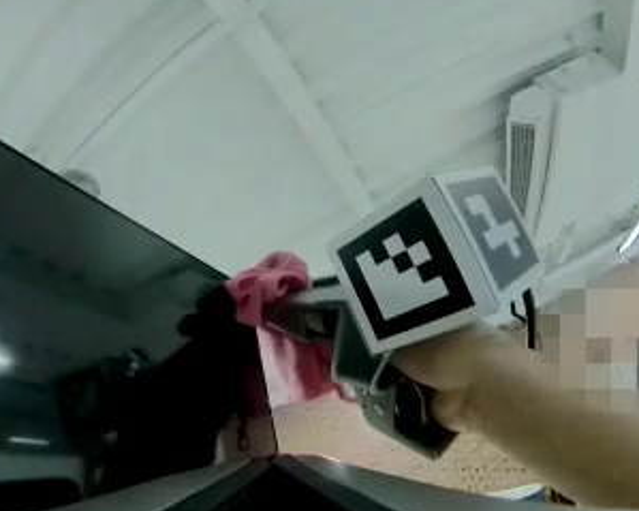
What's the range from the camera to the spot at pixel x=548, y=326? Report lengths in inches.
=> Somewhere near 148.3 inches.
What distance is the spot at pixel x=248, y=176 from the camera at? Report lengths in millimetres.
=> Approximately 1664 millimetres.
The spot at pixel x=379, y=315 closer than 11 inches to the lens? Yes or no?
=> Yes
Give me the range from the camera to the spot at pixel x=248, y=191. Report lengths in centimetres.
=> Somewhere near 175.1 centimetres.
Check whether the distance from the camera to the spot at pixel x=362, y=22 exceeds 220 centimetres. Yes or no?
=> No
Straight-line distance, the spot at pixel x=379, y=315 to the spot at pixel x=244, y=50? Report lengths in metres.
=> approx 1.331 metres
